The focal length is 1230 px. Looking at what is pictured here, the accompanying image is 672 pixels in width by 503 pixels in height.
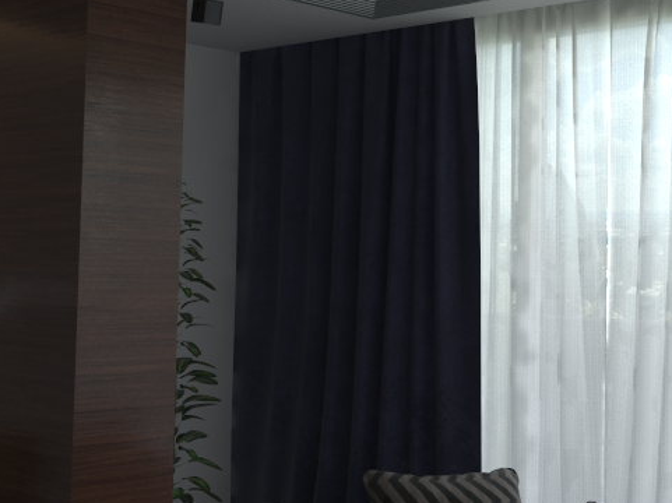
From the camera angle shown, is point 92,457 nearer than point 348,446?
Yes

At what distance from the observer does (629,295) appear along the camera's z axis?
4.88 metres

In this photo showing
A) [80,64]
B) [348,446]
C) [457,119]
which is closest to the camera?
[80,64]

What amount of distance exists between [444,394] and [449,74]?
141 centimetres

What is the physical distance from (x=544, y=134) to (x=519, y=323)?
80 centimetres

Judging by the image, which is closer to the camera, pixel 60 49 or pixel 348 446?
pixel 60 49

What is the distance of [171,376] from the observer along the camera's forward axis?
4.86 m

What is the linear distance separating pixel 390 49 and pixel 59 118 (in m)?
1.71

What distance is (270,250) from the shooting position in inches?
247

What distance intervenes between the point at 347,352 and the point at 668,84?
79.5 inches

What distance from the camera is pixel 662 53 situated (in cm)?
475

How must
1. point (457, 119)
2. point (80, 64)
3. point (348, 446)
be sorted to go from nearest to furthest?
point (80, 64) < point (457, 119) < point (348, 446)

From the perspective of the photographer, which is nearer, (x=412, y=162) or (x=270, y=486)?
(x=412, y=162)

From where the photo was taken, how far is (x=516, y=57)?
5.23 m

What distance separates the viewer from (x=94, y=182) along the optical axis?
4.60m

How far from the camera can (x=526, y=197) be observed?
17.1ft

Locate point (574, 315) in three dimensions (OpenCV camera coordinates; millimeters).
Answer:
(985, 261, 5058)

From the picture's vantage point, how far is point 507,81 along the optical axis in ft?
17.5

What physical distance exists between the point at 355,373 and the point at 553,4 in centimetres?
191

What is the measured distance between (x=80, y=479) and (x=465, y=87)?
2.30 m

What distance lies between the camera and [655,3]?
4779 mm

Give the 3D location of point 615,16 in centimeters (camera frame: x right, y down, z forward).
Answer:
(113, -96, 493)

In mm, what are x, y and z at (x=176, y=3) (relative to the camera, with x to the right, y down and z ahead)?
(-624, -976, 4848)
